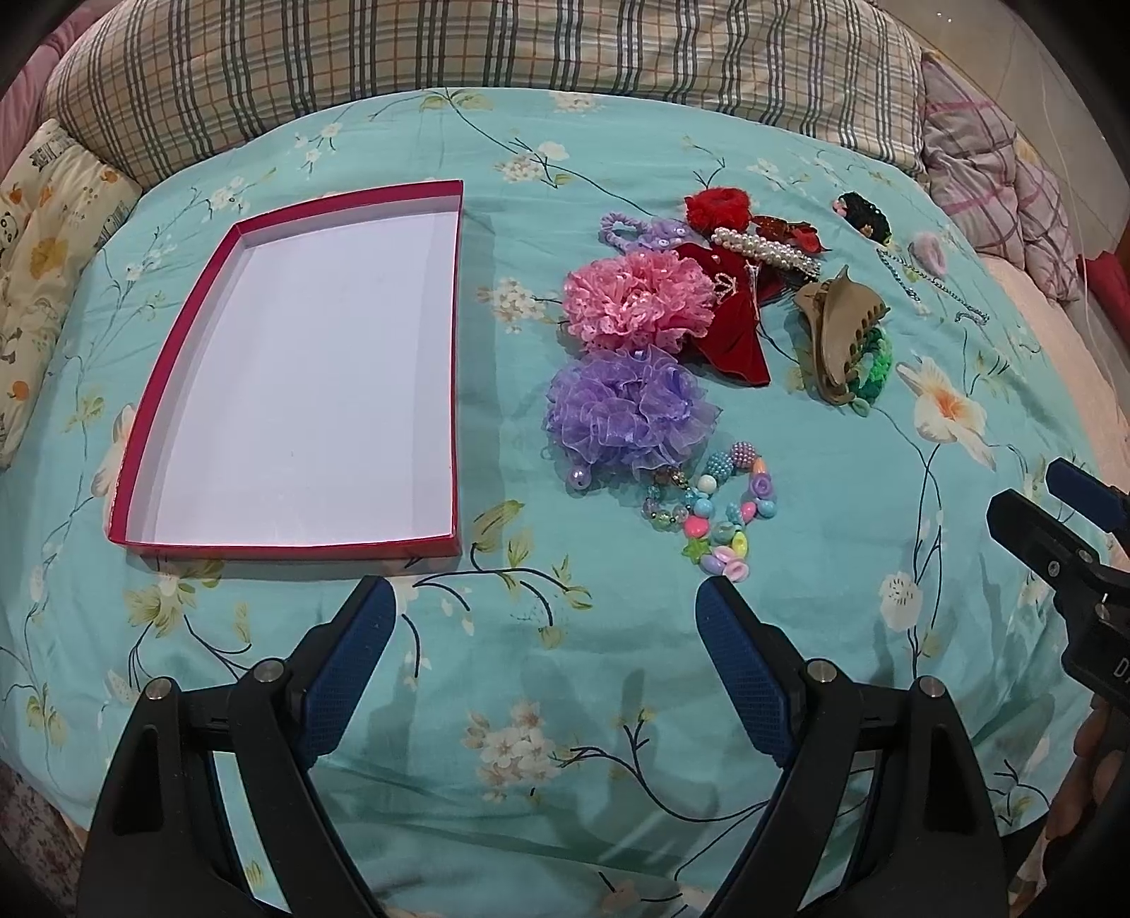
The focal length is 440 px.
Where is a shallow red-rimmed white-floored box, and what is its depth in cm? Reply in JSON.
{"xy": [296, 419], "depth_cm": 21.7}
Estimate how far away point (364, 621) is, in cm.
9.3
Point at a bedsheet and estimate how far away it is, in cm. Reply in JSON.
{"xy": [547, 747], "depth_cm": 15.3}
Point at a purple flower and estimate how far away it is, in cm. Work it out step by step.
Pixel: (633, 409)
Endpoints: (546, 418), (713, 404)
Size in the image = √((713 − 546)² + (418 − 404)²) = 168 px
Actual size ≈ 8.3 cm
Depth = focal length × actual size / size in the image = 440 × 8.3 / 168 = 21.7 cm
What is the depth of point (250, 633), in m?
0.161
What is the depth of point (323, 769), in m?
0.135
